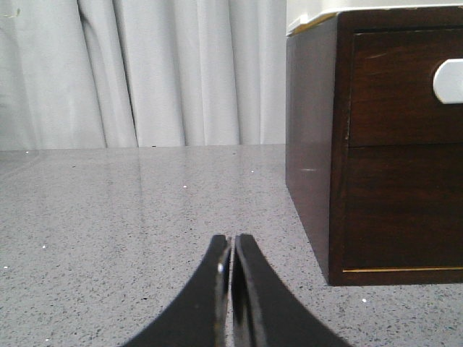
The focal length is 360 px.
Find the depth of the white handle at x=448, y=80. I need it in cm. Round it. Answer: 25 centimetres
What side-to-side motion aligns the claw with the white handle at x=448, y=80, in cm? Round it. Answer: Right 15 centimetres
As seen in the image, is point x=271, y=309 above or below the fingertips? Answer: Below
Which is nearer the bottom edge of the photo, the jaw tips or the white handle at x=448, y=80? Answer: The jaw tips
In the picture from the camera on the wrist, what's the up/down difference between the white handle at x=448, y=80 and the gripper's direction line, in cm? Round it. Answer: Up 4 centimetres
